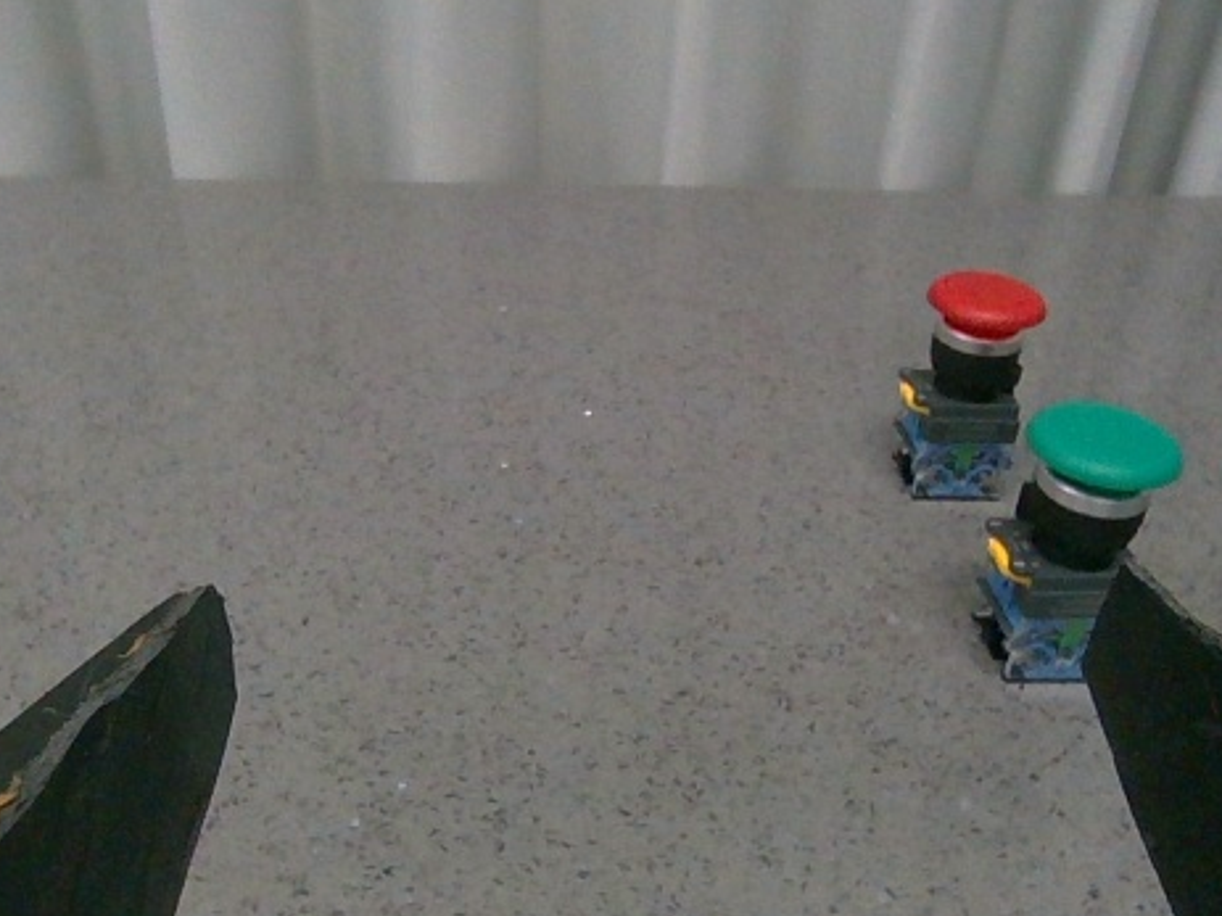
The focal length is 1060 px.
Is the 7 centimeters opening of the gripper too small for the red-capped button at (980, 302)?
No.
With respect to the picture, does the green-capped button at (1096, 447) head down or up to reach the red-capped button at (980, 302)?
Up.
